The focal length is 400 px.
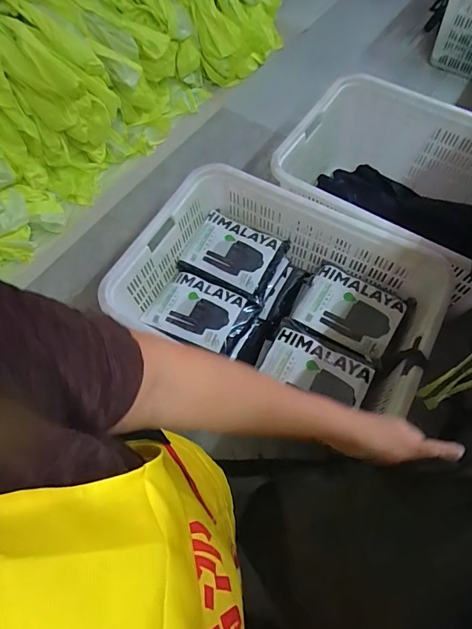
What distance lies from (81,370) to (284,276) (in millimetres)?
1137

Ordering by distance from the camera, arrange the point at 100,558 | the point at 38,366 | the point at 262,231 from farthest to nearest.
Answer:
the point at 262,231 → the point at 38,366 → the point at 100,558

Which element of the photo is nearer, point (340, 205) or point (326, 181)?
point (340, 205)

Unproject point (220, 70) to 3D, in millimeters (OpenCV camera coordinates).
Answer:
(-74, -1186, 1862)

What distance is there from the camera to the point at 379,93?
1328mm

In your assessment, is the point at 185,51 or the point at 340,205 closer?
the point at 340,205

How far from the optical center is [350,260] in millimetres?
1200

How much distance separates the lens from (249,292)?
3.991ft

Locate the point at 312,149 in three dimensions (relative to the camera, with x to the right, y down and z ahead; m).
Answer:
(0.278, -0.602, 1.404)

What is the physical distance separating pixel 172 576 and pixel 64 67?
1569 mm

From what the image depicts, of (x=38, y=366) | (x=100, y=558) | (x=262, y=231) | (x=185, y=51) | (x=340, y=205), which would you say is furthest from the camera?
(x=185, y=51)

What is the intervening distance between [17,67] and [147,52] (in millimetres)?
628

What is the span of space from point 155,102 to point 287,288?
1069 millimetres

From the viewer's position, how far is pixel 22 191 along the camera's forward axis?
4.814 feet

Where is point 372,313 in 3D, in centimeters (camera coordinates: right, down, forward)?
(39.5, -0.5, 113.9)

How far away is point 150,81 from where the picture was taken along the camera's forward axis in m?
1.615

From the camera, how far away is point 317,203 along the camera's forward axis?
116.0 centimetres

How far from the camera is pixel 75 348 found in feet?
0.765

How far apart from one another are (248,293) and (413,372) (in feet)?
1.705

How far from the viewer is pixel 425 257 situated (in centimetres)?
107.7

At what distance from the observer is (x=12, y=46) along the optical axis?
4.023 feet

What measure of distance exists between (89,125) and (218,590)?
5.147 feet

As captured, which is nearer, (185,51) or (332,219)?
(332,219)
